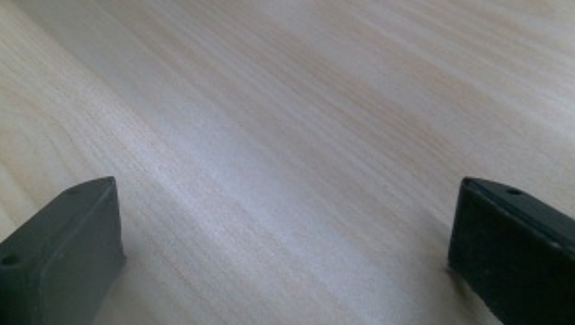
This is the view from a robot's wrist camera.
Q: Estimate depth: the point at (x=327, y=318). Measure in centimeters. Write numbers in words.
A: Nine centimetres
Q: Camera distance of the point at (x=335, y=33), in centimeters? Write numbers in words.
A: Fourteen centimetres
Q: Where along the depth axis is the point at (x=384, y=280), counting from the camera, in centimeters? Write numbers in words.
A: Ten centimetres
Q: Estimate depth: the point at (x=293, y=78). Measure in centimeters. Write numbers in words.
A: Thirteen centimetres
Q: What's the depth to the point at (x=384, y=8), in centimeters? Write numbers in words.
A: Fourteen centimetres
